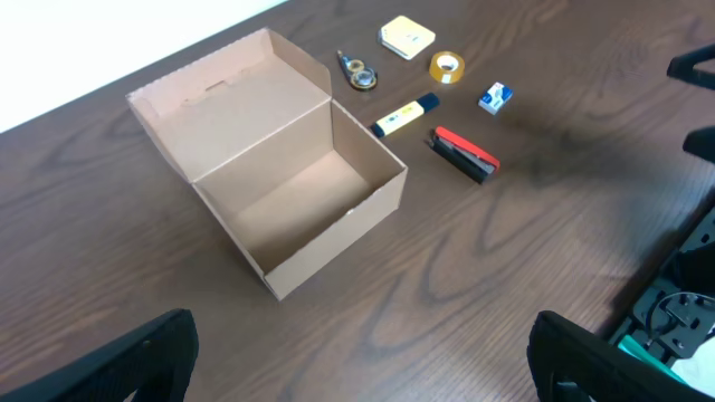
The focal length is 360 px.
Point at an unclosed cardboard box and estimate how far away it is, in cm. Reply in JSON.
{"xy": [294, 174], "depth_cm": 50.4}
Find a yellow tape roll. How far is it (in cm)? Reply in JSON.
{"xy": [448, 61], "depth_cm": 60.4}
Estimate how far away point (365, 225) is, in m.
0.44
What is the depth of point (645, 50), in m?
0.65
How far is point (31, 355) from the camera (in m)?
0.39
